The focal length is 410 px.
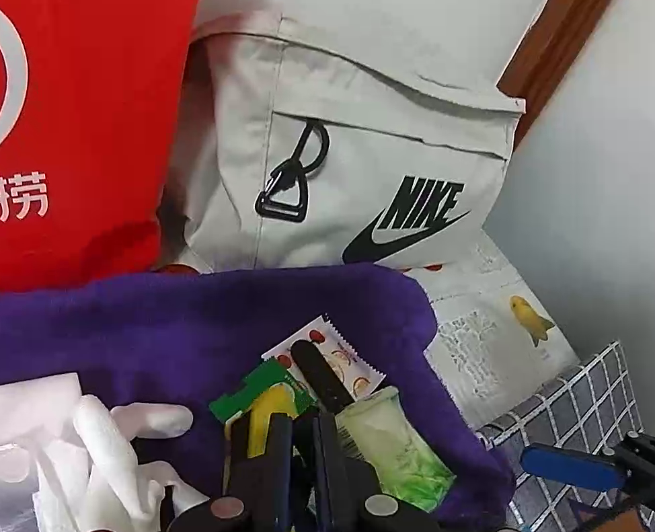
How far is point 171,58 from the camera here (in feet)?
0.514

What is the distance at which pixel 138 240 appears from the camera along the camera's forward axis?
226 mm

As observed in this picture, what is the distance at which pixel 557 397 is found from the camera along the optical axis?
12.58 inches

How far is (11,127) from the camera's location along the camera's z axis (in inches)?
5.21

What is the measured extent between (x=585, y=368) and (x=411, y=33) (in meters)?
0.359

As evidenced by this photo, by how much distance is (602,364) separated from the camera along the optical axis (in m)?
0.372

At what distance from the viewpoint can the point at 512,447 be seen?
10.80 inches

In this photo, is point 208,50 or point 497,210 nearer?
point 208,50

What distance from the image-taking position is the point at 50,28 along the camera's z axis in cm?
11.4

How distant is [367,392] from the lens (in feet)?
0.874

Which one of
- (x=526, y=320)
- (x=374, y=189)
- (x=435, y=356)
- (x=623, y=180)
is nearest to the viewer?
(x=374, y=189)

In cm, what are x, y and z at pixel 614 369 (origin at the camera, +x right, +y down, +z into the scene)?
(33.3, 10.5, 38.1)

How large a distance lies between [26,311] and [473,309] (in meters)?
0.369

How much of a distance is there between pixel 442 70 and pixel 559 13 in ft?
1.016

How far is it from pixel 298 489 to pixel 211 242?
19.4cm

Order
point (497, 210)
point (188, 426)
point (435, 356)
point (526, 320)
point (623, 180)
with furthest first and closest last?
point (497, 210)
point (623, 180)
point (526, 320)
point (435, 356)
point (188, 426)

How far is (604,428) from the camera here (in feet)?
1.110

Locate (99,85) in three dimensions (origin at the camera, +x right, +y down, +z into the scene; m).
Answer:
(-0.094, -0.081, 0.145)

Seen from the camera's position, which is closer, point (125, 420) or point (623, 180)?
point (125, 420)

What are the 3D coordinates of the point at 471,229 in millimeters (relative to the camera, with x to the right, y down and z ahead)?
(144, -40, 397)

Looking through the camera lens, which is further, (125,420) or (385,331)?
(385,331)

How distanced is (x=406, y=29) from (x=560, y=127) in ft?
1.118

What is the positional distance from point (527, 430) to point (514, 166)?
1.448 ft
